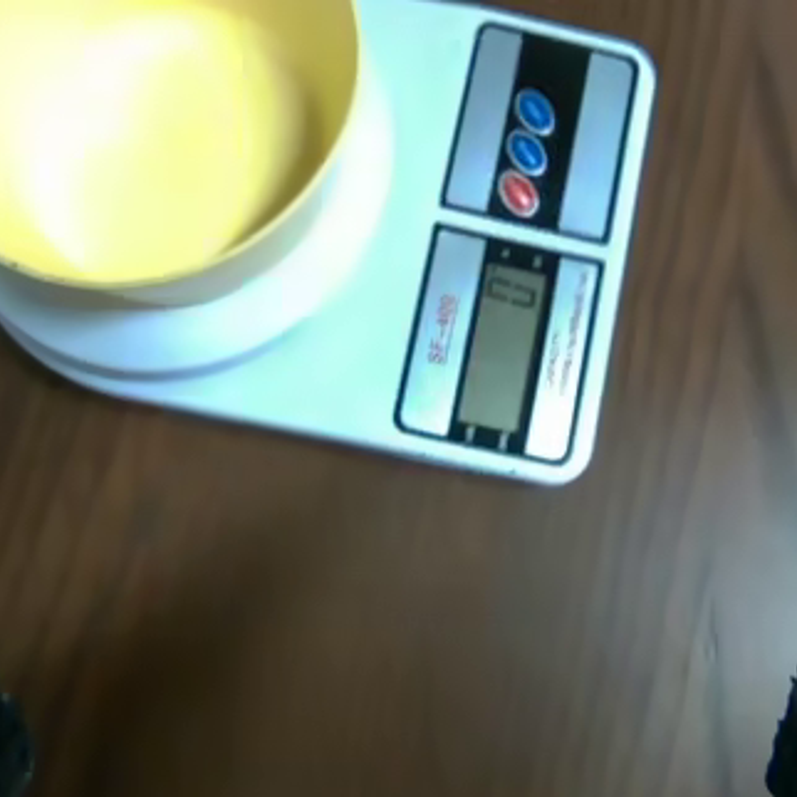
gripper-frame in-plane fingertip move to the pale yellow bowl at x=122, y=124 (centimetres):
left: 8.6 and up: 5.3
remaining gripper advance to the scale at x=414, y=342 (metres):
0.168
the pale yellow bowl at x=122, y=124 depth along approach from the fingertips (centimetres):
19.1
